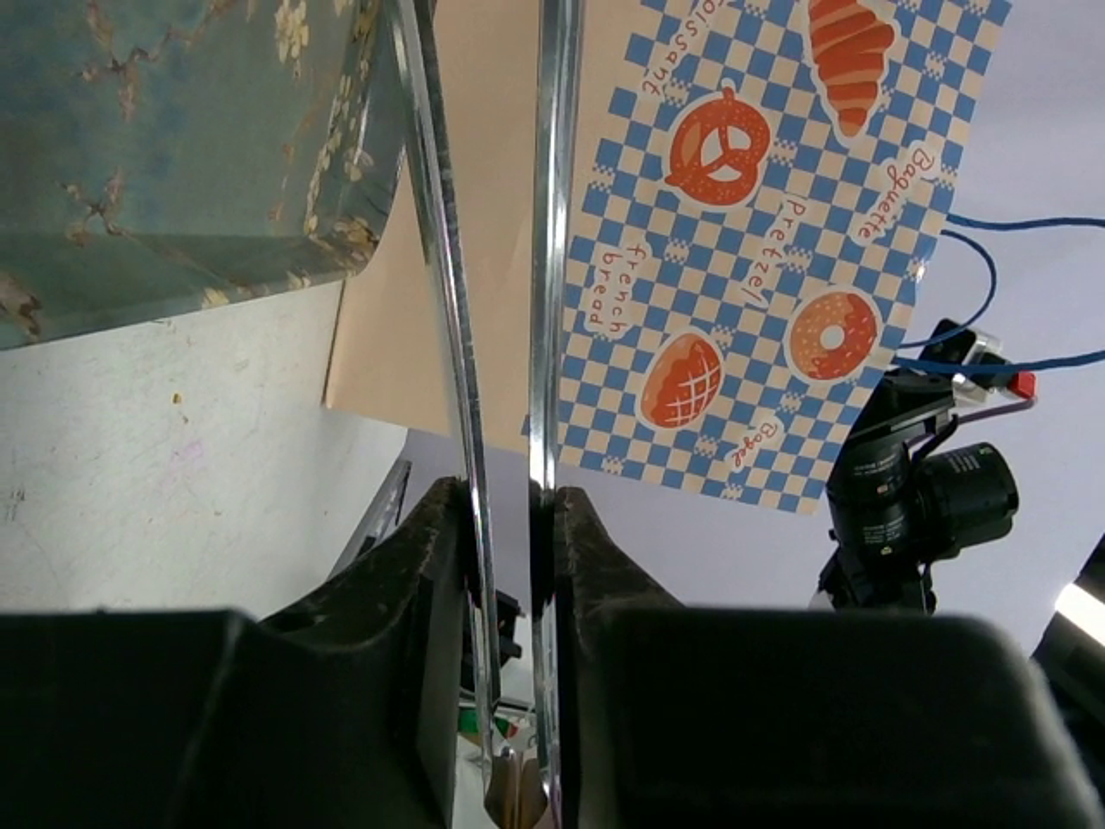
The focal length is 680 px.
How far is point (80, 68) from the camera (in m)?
0.11
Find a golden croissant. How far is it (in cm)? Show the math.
Pixel: (850, 35)
Edge pixels: (815, 69), (884, 69)
Size in pixels = 884 - 815 = 69 px
Real size ~ 3.2 cm
Depth = focal length * real size / size in pixels = 680 * 3.2 / 69 = 31.5 cm
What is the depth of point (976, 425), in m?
0.87
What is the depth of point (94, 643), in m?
0.03
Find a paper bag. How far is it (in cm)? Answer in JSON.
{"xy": [769, 151], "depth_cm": 32.6}
